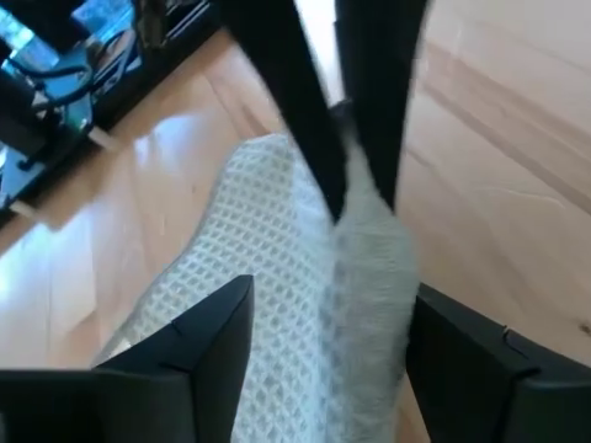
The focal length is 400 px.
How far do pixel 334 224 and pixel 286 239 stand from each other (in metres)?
0.100

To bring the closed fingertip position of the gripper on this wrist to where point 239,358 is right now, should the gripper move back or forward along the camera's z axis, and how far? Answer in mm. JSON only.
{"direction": "back", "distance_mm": 24}

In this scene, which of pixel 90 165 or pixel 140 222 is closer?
pixel 140 222

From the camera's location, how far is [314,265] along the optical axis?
188mm

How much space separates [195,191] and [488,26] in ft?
0.645

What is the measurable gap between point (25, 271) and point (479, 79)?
1.211 feet

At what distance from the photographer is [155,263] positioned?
0.830 ft

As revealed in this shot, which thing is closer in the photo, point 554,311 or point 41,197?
point 554,311

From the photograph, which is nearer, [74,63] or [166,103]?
[166,103]

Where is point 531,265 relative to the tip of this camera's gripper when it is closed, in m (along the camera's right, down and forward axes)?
(0.077, -0.004, 0.036)

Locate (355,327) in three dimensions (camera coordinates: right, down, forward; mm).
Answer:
(14, 26, 97)

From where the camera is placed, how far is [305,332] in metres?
0.173

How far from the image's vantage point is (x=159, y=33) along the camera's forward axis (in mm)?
354

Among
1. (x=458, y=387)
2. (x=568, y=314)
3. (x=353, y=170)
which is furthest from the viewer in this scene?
(x=568, y=314)

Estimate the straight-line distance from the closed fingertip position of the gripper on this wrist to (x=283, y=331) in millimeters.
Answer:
77

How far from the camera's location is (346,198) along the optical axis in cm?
10.2

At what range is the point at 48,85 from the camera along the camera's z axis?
412 millimetres

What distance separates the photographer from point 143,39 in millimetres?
349

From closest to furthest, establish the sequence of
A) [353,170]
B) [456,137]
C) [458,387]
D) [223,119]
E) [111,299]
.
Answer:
[458,387]
[353,170]
[456,137]
[111,299]
[223,119]

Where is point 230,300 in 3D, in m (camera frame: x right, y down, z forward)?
(-0.014, 0.017, 0.085)

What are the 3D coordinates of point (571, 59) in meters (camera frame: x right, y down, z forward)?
(0.122, -0.072, 0.176)

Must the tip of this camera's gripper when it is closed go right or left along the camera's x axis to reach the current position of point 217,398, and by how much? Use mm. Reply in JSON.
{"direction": "left", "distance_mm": 23}

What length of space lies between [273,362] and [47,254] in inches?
10.03

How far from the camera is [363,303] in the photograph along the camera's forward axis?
97 millimetres

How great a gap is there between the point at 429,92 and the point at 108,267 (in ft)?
0.768

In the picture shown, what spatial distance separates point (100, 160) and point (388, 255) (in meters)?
0.340

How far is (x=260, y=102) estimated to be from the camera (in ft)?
0.915
